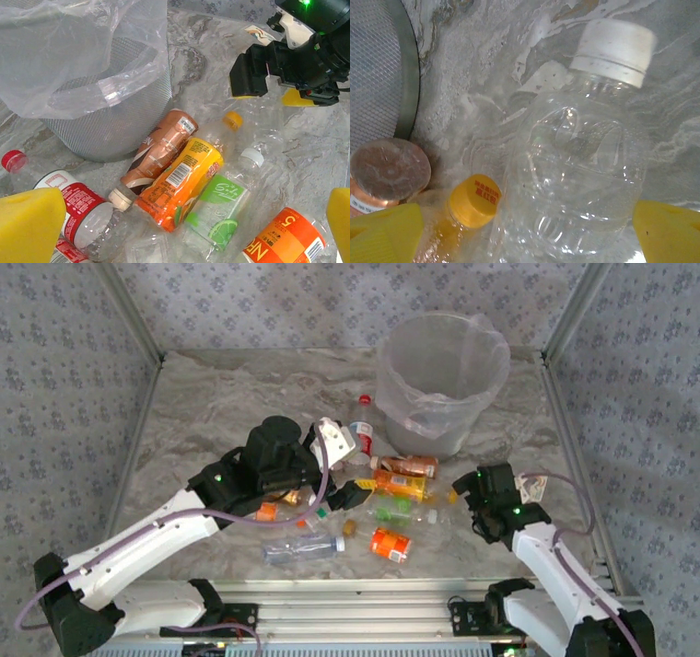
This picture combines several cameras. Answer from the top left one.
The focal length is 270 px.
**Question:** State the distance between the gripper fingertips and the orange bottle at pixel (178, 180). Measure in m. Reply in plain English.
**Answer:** Something like 0.26 metres.

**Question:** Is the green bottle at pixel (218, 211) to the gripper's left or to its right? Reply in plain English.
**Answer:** My answer: right.

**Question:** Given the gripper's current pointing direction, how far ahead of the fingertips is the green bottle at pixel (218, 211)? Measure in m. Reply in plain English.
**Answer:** Around 0.16 metres forward.

